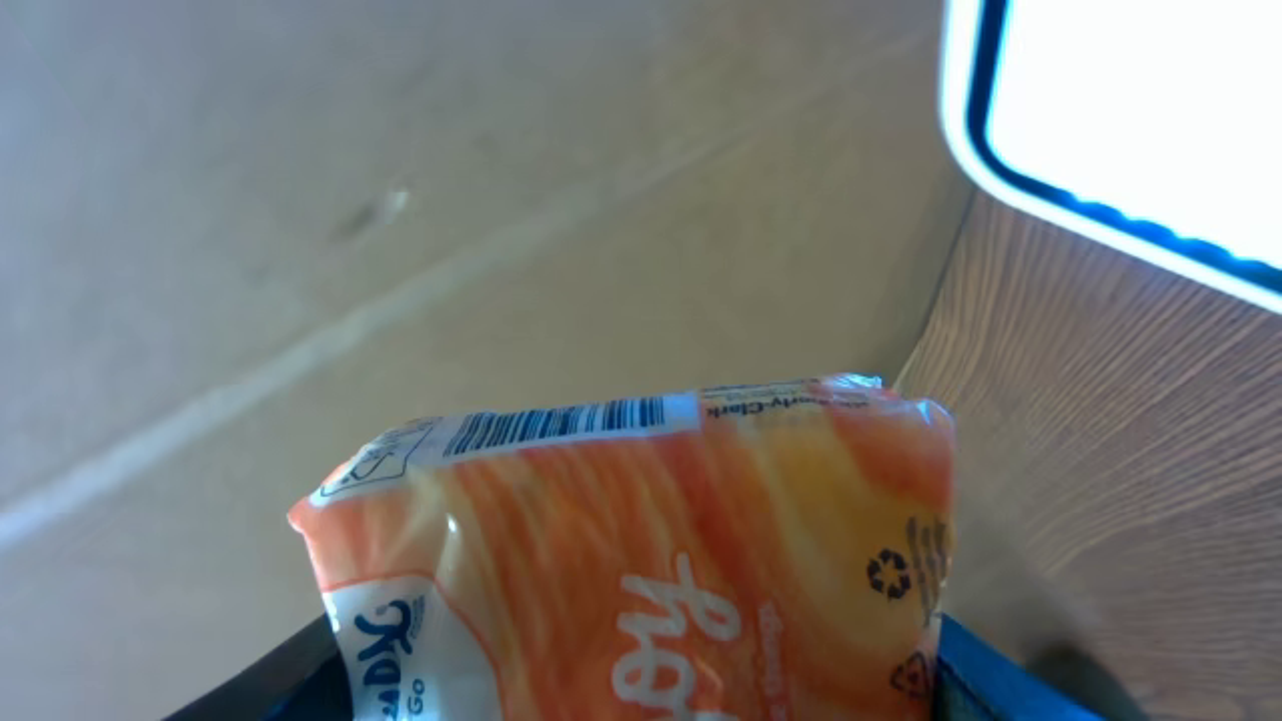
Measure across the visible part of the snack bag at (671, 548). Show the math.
Actual span ≈ 6.9 cm
Endpoints: (311, 554), (950, 545)
Apparent span = √((950 − 311)² + (554 − 545)²) = 639 px
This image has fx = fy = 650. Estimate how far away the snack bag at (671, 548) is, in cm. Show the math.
Depth = focal length × actual span / apparent span = 650 × 6.9 / 639 = 7.0 cm
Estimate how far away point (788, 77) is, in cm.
21.0
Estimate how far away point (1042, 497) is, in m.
0.414
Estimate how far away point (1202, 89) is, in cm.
10.3
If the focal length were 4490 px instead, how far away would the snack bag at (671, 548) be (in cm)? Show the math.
Depth = focal length × actual span / apparent span = 4490 × 6.9 / 639 = 48.5 cm
